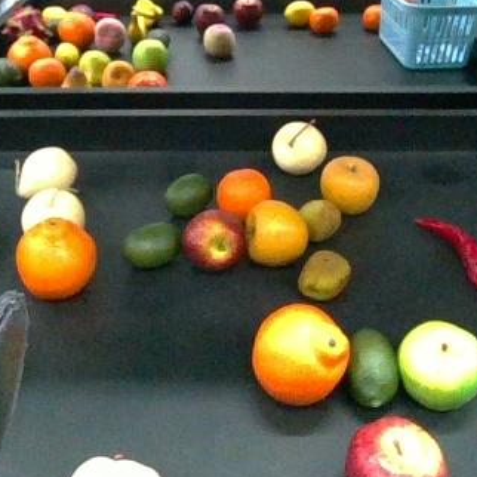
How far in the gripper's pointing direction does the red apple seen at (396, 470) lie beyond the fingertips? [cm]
The red apple seen at (396, 470) is 21.4 centimetres ahead.
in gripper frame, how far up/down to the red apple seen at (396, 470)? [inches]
In gripper coordinates, the vertical correction needed to align with the red apple seen at (396, 470) is 14.2 inches down.
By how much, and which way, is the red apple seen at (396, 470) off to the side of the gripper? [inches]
Looks like 5.3 inches to the right.
